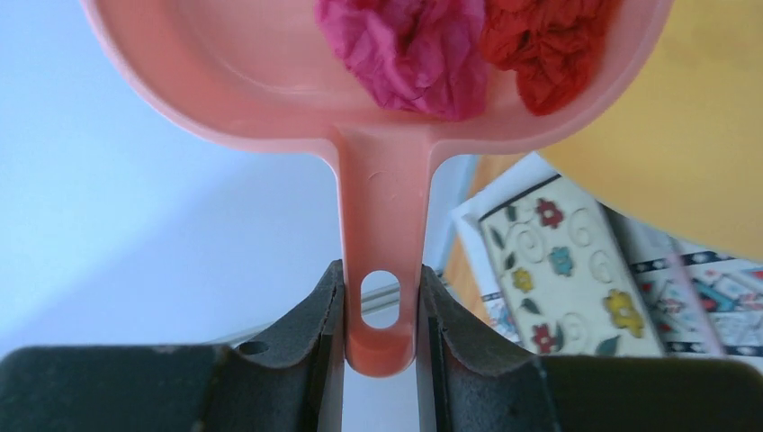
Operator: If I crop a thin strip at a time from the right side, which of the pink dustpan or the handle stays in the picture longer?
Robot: the pink dustpan
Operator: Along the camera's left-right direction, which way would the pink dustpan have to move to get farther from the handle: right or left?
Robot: left
